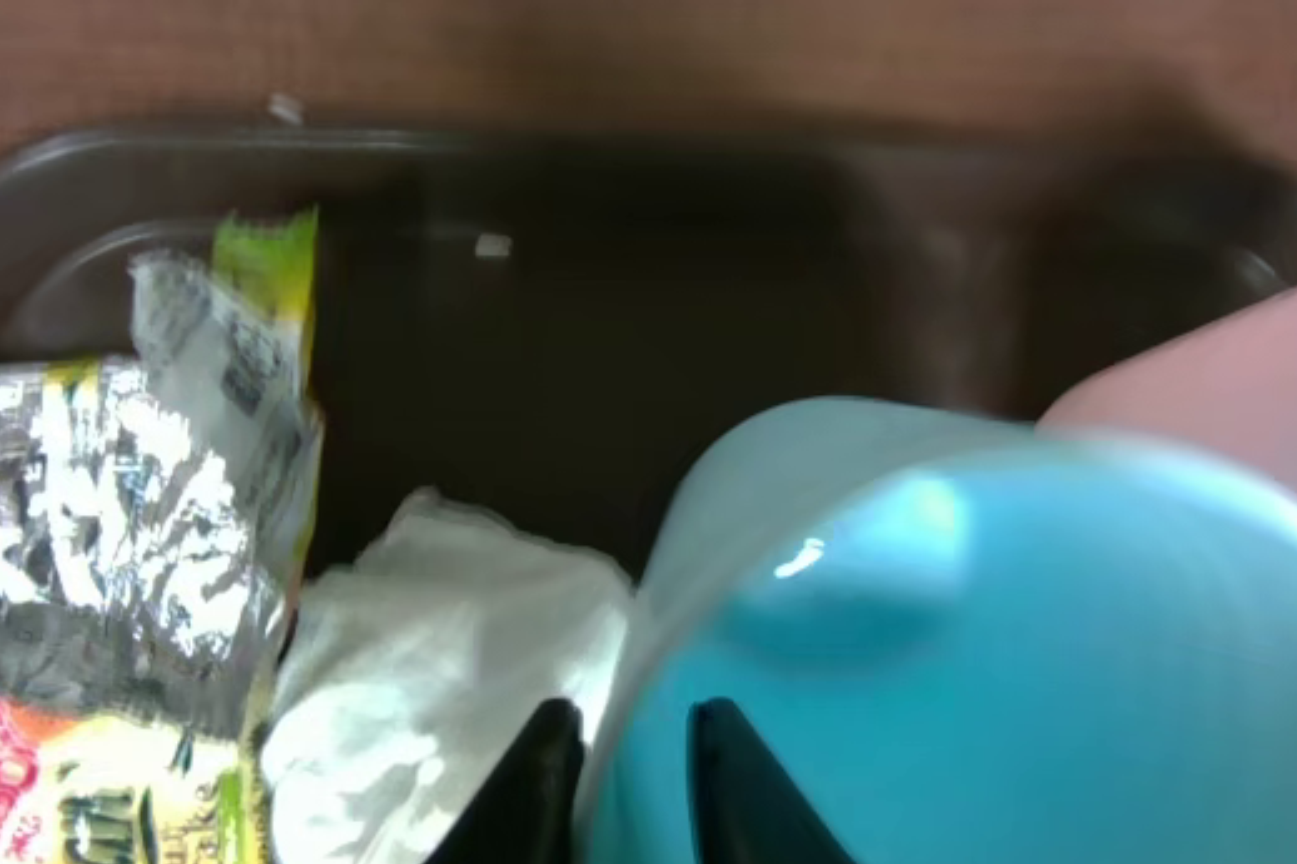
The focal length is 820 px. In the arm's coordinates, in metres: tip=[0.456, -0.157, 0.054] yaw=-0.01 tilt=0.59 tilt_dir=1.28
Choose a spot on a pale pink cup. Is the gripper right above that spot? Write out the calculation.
Pale pink cup: at (1293, 386)
Spot straight below the gripper: (588, 682)
Error right in the picture ≈ 0.080 m
Error up in the picture ≈ 0.044 m
Picture right, in the arm's axes = (cos(yaw), sin(yaw)) = (cos(-0.01), sin(-0.01)) = (1.000, -0.010)
Picture up, in the arm's axes = (-sin(yaw), cos(yaw)) = (0.010, 1.000)
Move = error right × picture right + error up × picture up = 0.080 × (1.000, -0.010) + 0.044 × (0.010, 1.000) = (0.080, 0.043) m
Target = tip + move = (0.456, -0.157) + (0.080, 0.043) = (0.536, -0.114) m
Length of the move = √(0.080² + 0.043²) = 0.091 m
Lined up (within 0.02 m)? 0.091 ≥ 0.02, so no
